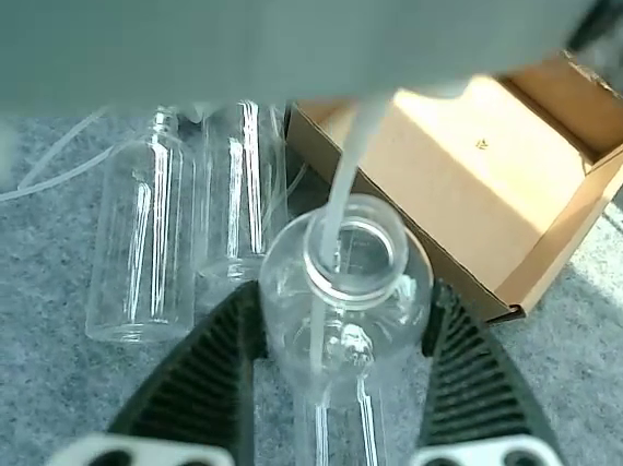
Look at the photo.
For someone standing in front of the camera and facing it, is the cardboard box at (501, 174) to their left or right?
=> left
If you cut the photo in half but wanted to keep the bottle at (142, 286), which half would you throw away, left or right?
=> right
